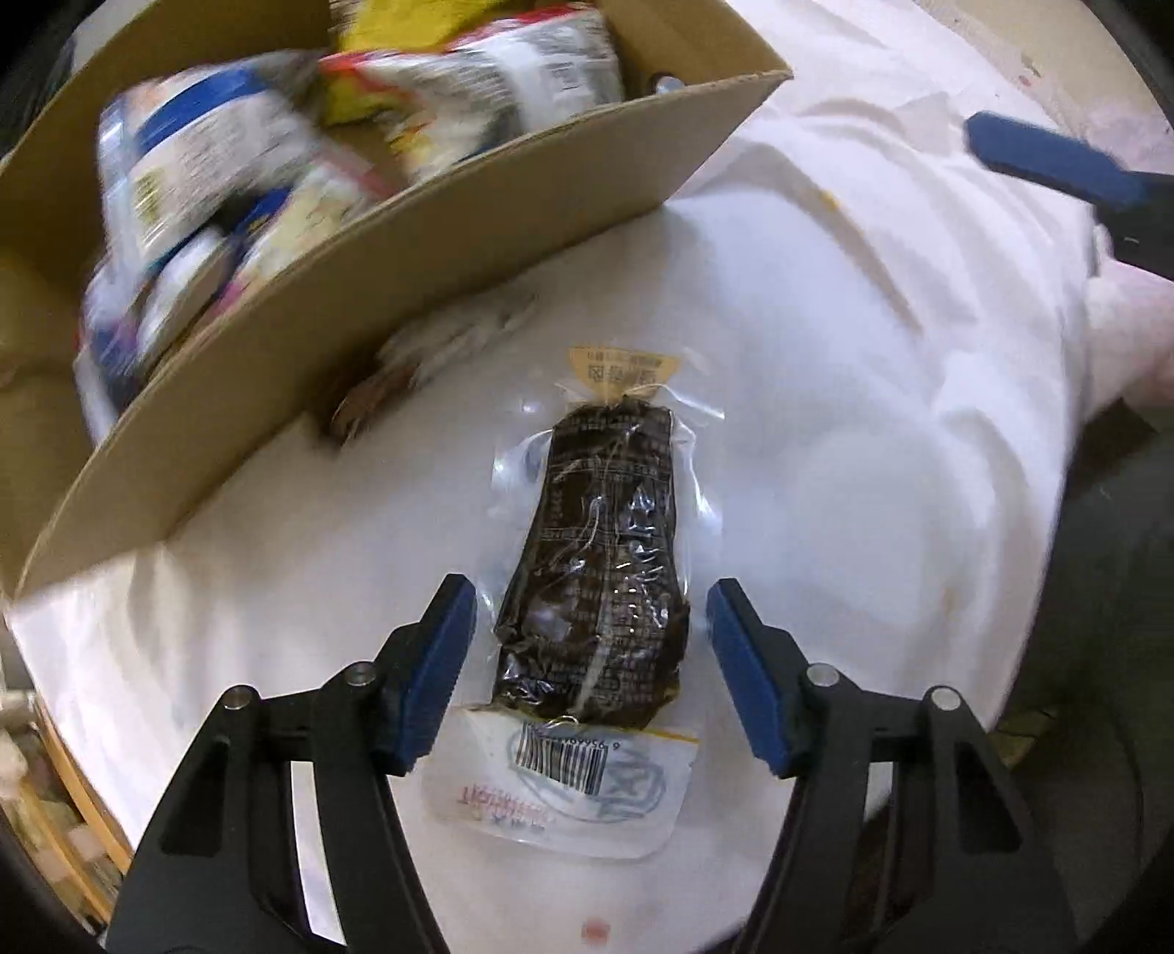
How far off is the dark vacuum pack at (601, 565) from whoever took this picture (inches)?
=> Roughly 4.6 inches.
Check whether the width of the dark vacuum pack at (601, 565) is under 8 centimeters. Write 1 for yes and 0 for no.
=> 1
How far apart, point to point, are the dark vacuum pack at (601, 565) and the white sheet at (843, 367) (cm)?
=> Roughly 12.1 centimeters.
